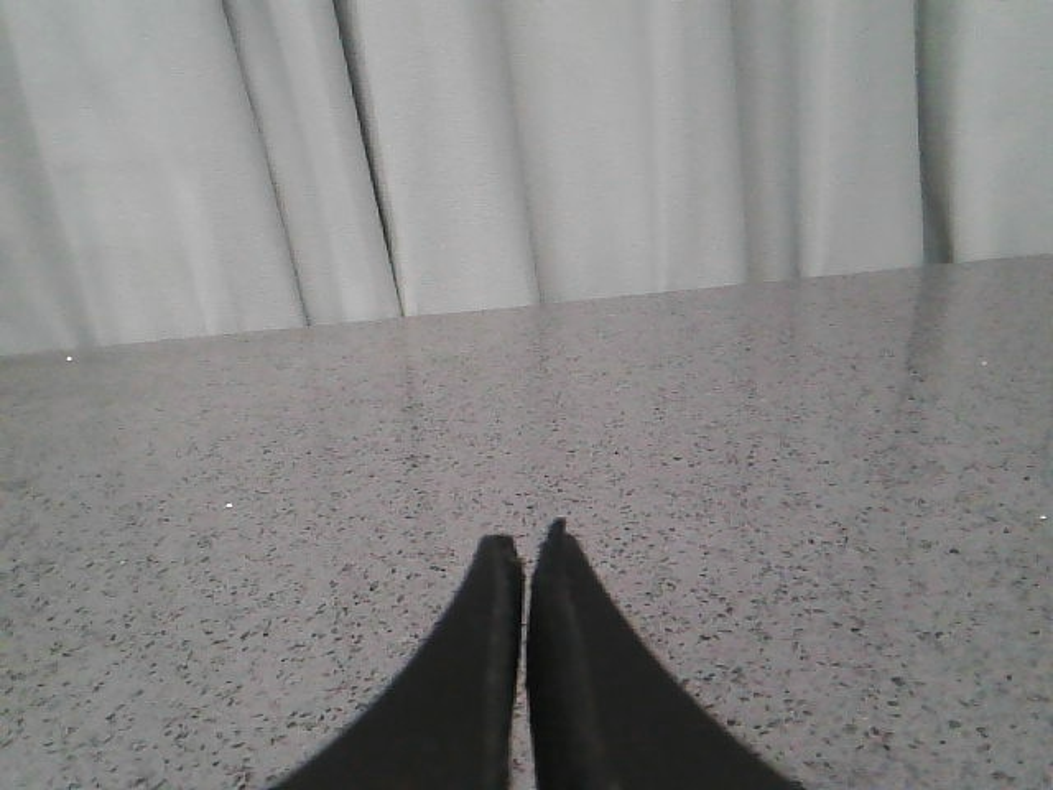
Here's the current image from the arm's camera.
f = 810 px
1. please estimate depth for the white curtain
0.579 metres.
